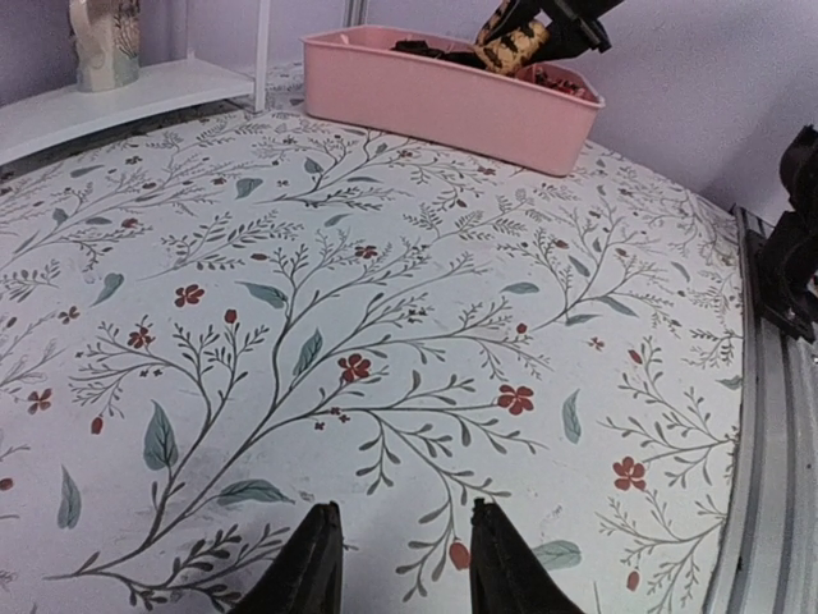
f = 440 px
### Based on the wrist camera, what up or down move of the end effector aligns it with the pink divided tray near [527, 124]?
2.9 inches up.

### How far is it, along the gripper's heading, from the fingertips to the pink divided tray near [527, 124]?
Approximately 13.5 inches.

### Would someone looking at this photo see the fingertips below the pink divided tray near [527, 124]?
Yes.

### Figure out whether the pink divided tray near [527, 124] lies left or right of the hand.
Right.

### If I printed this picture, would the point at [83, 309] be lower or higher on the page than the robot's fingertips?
Higher.

